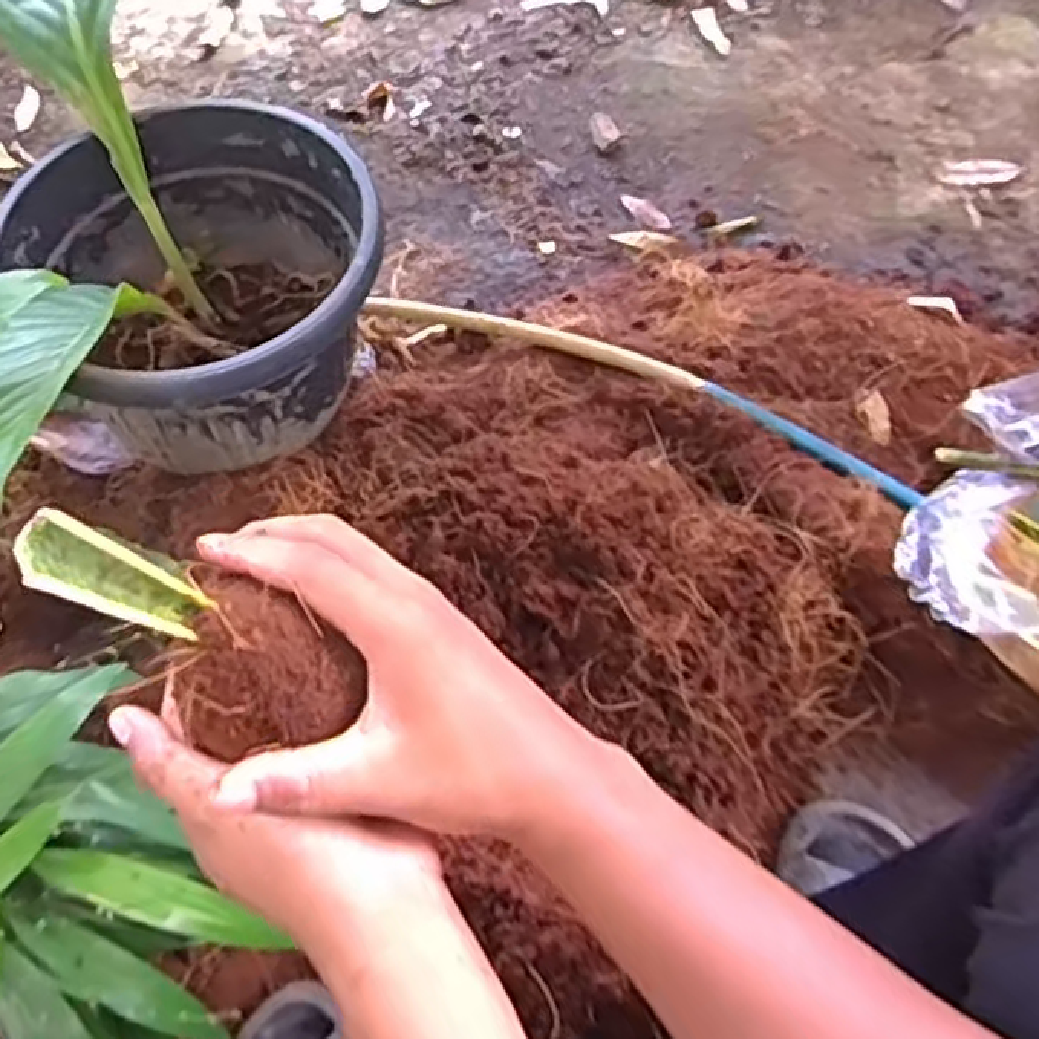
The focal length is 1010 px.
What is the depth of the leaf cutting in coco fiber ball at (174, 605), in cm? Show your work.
Opposite edges: (41, 508), (302, 744)
Physical span ≈ 12.4 cm
Apparent span = √((302 - 41)² + (744 - 508)²) = 352 px
Distance = focal length · physical span / apparent span = 1010 · 12.4 / 352 = 35.6 cm
